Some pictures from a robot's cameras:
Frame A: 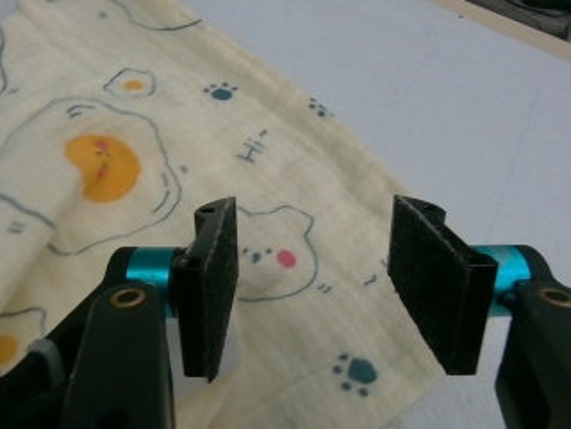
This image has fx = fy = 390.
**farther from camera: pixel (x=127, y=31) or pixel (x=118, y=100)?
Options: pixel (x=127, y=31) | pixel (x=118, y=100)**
pixel (x=127, y=31)

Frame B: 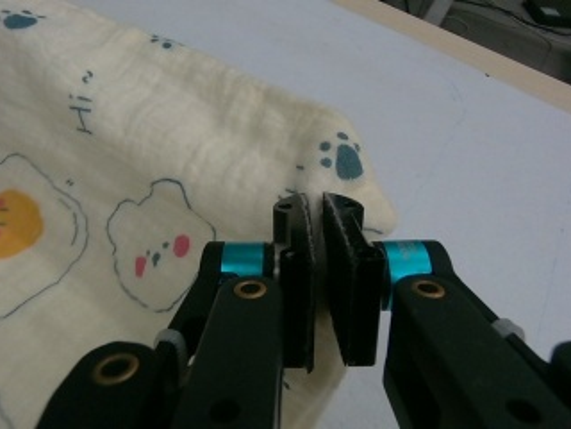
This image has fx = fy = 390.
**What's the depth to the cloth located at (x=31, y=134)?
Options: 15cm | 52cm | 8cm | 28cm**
15cm

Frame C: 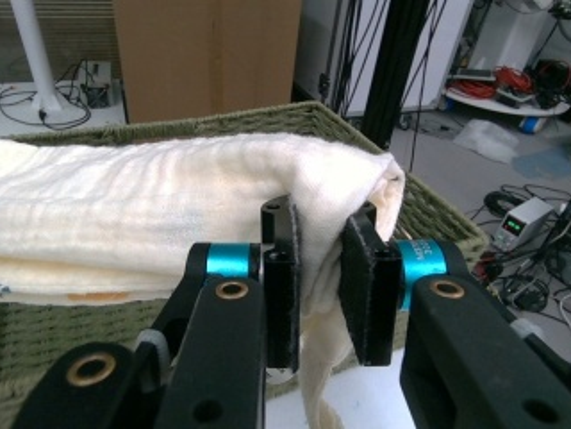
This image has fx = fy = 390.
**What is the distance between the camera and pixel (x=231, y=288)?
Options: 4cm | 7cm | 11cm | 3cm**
7cm

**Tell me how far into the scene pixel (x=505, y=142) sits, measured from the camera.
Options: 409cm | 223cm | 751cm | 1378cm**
223cm

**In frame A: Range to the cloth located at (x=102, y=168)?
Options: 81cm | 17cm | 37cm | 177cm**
17cm

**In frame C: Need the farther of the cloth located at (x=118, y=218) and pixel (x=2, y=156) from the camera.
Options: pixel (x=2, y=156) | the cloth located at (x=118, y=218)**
pixel (x=2, y=156)

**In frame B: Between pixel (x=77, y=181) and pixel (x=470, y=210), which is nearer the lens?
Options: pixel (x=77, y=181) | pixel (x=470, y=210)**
pixel (x=77, y=181)

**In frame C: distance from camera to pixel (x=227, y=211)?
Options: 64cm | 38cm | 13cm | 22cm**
13cm

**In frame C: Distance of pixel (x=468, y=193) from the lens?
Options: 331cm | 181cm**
181cm

